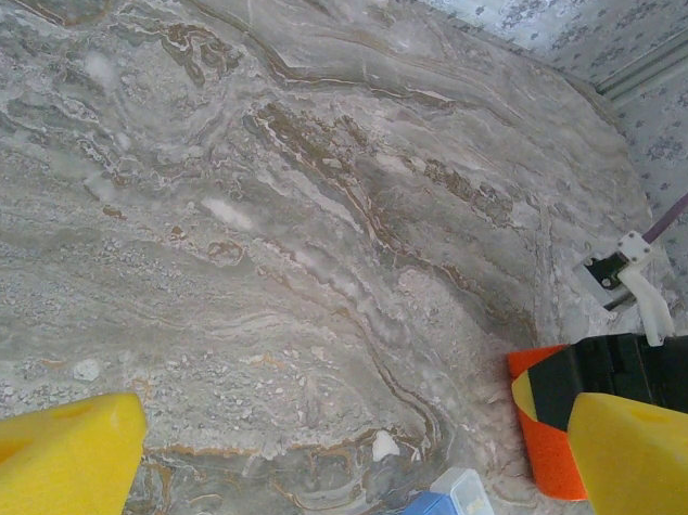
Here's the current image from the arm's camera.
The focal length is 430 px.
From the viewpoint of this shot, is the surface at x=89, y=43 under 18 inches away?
Yes
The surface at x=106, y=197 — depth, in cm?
23 centimetres.
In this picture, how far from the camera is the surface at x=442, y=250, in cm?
I'd estimate 36 centimetres.
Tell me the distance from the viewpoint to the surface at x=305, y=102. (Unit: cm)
I'd say 33 centimetres.
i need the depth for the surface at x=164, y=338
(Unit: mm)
Depth: 225 millimetres.
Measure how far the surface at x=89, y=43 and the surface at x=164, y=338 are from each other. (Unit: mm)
The distance is about 180 millimetres.
